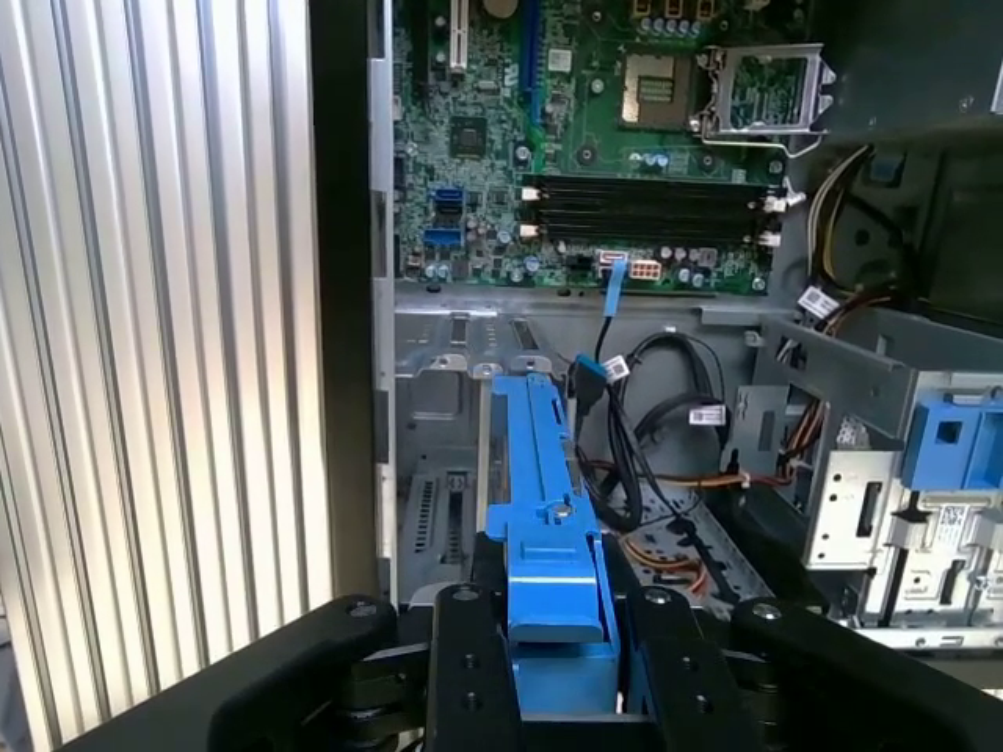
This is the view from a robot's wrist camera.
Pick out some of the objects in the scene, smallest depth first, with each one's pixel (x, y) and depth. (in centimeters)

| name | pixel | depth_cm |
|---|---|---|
| green motherboard | [539, 143] | 36.8 |
| black cable bundle | [630, 466] | 38.7 |
| corrugated metal panel | [163, 481] | 42.9 |

